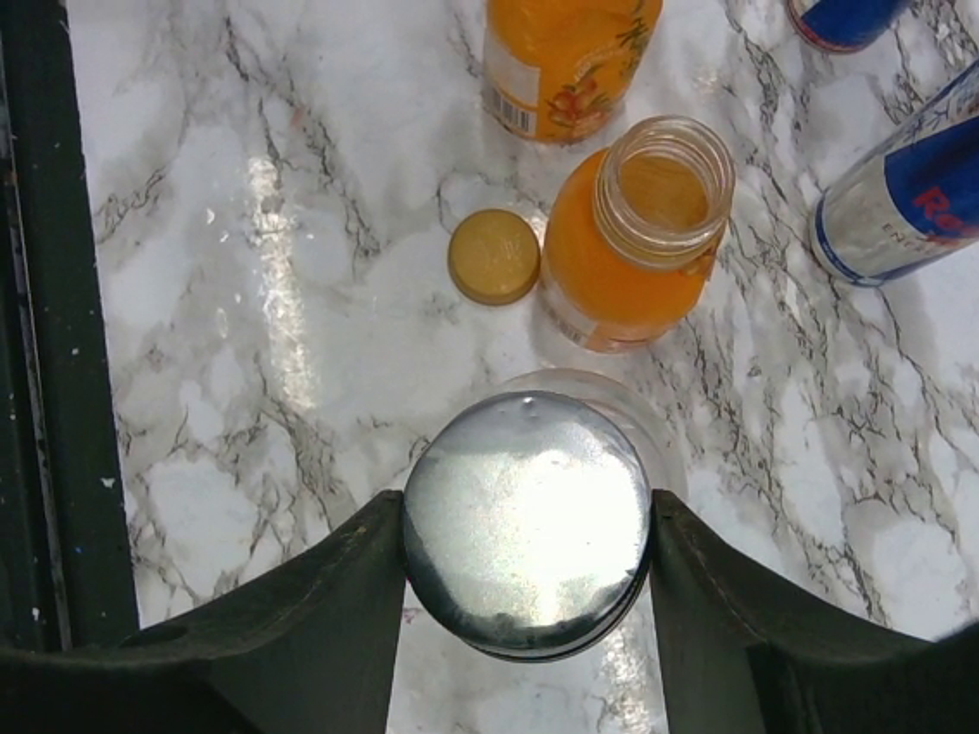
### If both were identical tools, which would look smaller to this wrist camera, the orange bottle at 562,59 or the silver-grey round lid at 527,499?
The orange bottle.

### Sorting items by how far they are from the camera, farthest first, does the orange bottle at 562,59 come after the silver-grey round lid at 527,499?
No.

